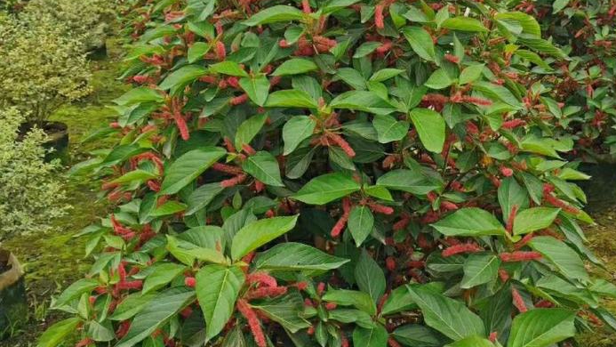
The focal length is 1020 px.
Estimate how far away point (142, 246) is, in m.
2.102
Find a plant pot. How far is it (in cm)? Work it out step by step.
Position in the image: (603, 184)
Edges: (596, 213), (609, 161)
Size in pixels = sqrt((609 - 596)^2 + (213 - 161)^2) = 54 px
Actual size: about 19.2 cm
Depth = focal length * actual size / size in pixels = 1020 * 19.2 / 54 = 362.7 cm
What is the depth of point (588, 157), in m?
3.564
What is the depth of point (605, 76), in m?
3.517
